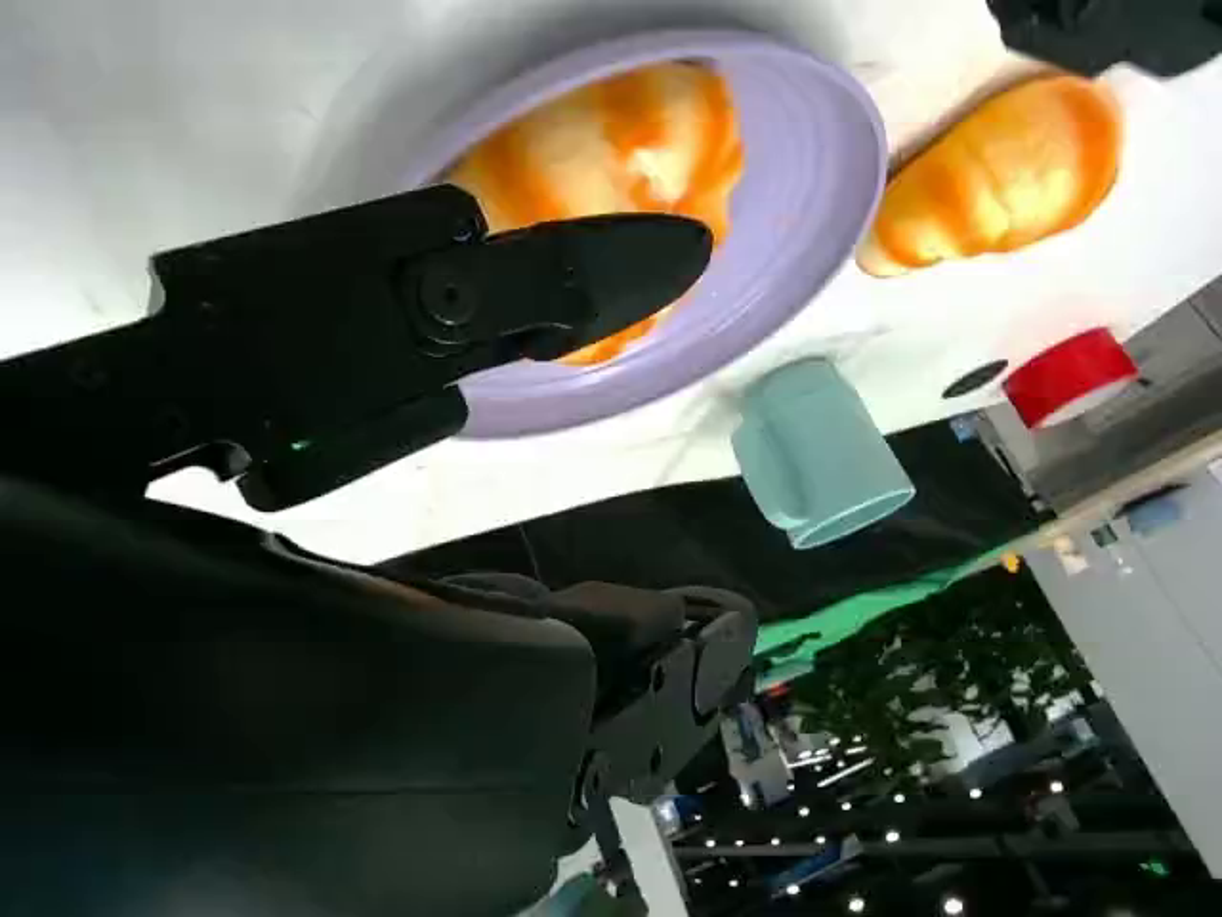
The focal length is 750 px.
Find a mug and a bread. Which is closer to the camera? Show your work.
Mug: at (825, 476), depth ≈ 42.8 cm
Bread: at (1028, 163), depth ≈ 28.0 cm
Comparison: 28.0 < 42.8
Closer to the camera: bread
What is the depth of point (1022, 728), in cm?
386.1
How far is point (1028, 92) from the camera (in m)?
0.281
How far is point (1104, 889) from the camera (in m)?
3.997
